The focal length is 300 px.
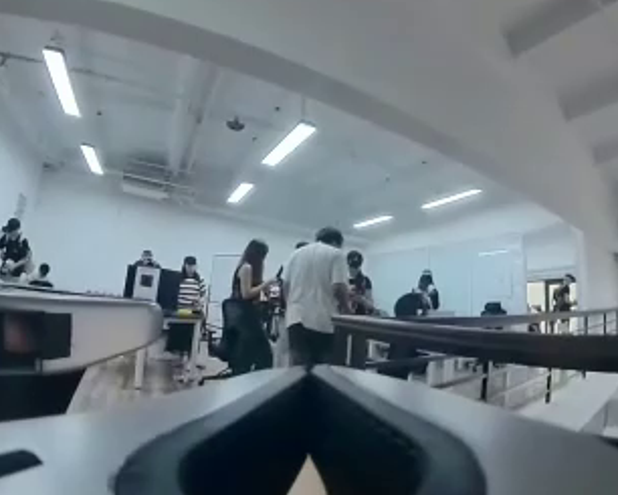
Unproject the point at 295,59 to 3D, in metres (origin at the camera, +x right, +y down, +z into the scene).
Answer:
(-0.059, -0.871, 1.262)

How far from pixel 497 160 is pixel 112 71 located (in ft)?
13.353

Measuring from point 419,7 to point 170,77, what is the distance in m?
2.765

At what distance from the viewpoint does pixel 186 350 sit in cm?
338.0

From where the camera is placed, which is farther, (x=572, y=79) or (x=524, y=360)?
(x=572, y=79)

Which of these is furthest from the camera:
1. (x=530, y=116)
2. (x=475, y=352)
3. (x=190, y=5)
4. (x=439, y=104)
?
(x=530, y=116)

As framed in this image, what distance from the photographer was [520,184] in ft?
7.512

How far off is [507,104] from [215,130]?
3771mm

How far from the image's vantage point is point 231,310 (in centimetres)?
298.5

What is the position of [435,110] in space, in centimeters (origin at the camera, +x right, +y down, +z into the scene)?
(78.5, -83.7, 169.2)

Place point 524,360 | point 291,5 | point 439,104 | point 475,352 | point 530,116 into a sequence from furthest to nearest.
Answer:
point 530,116, point 439,104, point 291,5, point 475,352, point 524,360

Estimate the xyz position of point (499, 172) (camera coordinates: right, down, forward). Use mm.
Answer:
(1508, -566, 2133)

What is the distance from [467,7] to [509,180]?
1.585m

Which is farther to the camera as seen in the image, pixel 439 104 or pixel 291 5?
pixel 439 104

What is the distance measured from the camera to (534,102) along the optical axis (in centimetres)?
251.7

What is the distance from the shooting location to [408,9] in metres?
1.698

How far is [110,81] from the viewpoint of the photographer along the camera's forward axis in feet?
9.853

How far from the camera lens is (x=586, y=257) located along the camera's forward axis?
10.560ft

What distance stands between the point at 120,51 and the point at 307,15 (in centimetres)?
255.9

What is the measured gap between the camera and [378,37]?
1.529 meters

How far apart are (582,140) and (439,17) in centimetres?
304.2

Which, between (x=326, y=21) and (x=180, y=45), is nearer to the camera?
(x=180, y=45)

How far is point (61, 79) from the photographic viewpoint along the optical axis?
2.142m
